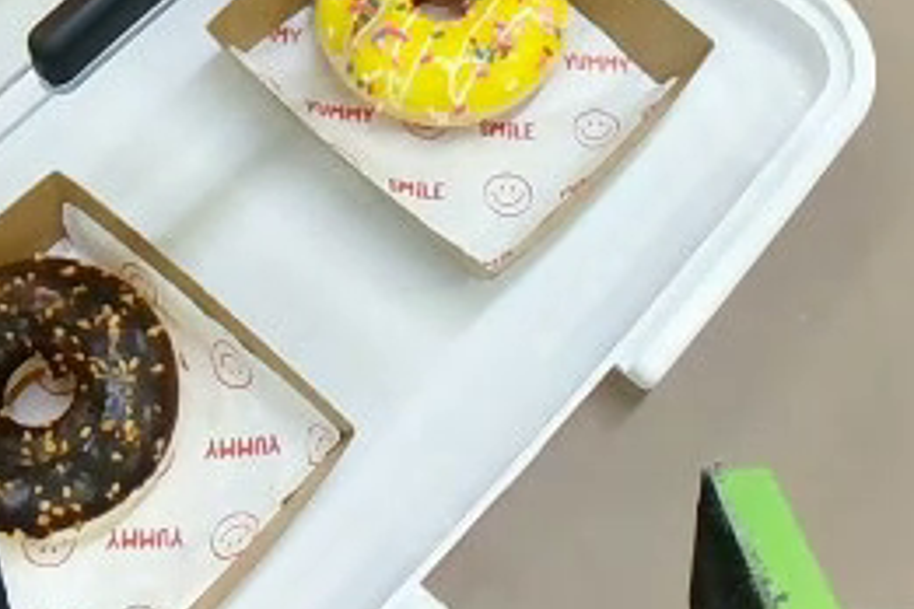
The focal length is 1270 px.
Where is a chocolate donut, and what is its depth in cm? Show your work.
Location: (71, 313)
Edges: (42, 260), (42, 533)
Size in pixels = 533 - 260 = 273 px
True size: about 9.1 cm
Distance = focal length * true size / size in pixels = 1270 * 9.1 / 273 = 42.3 cm
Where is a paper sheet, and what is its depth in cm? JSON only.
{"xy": [99, 589], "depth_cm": 39.7}
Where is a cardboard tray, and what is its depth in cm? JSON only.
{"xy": [29, 225], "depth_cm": 43.8}
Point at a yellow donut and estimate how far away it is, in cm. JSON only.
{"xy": [428, 68], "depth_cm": 44.8}
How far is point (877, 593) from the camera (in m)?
0.39
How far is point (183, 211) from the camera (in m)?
0.46
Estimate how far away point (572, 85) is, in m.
0.48
